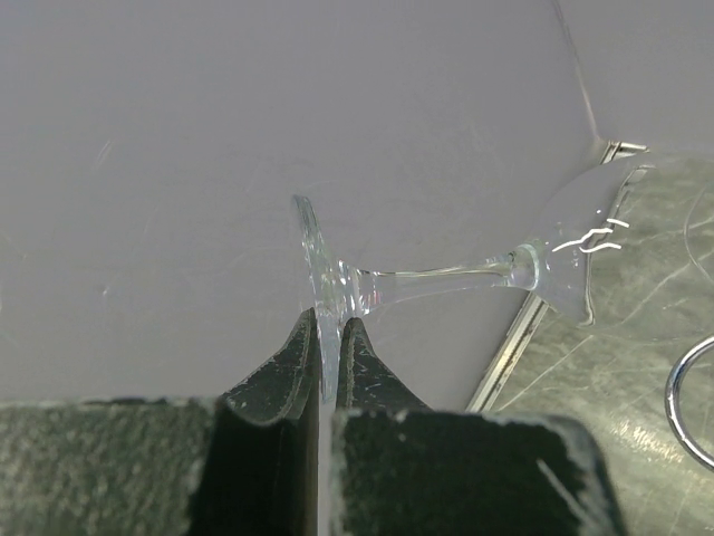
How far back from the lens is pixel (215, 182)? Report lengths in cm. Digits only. 28.0
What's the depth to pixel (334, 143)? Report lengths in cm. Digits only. 32.4
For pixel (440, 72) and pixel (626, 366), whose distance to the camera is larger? pixel (626, 366)
